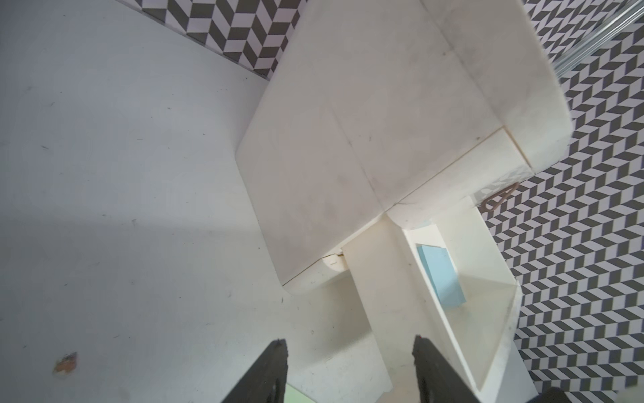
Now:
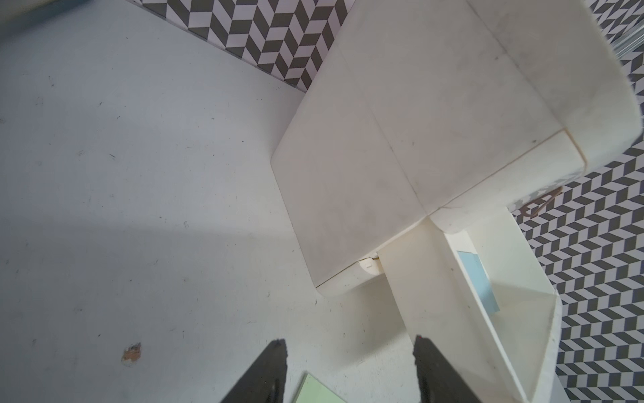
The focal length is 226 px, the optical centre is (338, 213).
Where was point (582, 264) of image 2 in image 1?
[545, 255]
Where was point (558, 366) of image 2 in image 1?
[524, 351]
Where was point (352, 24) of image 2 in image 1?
[311, 13]
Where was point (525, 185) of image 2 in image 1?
[471, 181]
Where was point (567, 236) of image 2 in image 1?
[532, 229]
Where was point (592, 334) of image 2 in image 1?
[553, 320]
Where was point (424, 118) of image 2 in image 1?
[379, 114]
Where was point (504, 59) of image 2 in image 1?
[451, 55]
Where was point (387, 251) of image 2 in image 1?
[350, 247]
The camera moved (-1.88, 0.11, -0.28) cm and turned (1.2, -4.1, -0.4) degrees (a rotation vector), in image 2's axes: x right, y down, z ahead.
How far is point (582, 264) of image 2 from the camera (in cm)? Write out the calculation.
In image 1: (545, 255)
Lens distortion: small
With the camera's turn undone = (545, 255) rotated by (-1.2, 4.1, 0.4) degrees = (578, 265)
Disparity in x = 578 - 582 = -4 px, too small to triangulate
Depth by eye ≈ 60.0 cm
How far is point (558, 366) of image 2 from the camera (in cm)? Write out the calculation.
In image 1: (524, 351)
Lens distortion: small, but non-square pixels can throw off triangulation
Depth by eye ≈ 61.0 cm
